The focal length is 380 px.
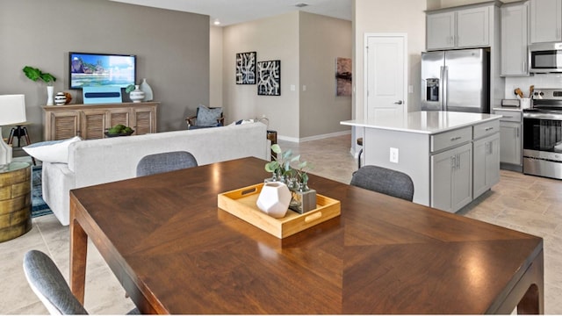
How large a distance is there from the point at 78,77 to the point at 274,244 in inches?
255

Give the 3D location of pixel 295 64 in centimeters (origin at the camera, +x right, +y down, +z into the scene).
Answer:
(31, -198, 810)

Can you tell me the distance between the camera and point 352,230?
1276mm

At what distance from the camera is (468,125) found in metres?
3.44

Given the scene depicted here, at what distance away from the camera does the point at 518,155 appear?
525 cm

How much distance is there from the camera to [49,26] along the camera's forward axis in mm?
6168

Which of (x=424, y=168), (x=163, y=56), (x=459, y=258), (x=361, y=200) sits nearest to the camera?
(x=459, y=258)

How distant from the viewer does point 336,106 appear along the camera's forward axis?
902 cm

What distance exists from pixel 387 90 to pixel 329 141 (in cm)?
228

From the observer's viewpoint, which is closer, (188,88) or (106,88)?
(106,88)

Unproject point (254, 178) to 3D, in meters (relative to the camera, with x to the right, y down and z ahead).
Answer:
(-0.14, 0.11, 1.96)

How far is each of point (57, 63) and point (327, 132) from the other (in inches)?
217

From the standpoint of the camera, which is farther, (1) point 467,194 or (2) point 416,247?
(1) point 467,194

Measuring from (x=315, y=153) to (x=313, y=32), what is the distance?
2894 mm

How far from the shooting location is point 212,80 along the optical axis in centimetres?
986

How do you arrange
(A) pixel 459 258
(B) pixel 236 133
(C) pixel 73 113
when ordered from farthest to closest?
(C) pixel 73 113
(B) pixel 236 133
(A) pixel 459 258

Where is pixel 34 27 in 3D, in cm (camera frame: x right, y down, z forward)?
(-388, -205, 603)

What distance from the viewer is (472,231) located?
4.08 ft

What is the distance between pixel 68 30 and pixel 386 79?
5.32m

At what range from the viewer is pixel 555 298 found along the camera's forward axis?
2.19m

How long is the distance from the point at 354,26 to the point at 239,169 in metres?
5.09

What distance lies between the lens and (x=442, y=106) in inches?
227

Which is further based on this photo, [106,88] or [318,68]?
[318,68]
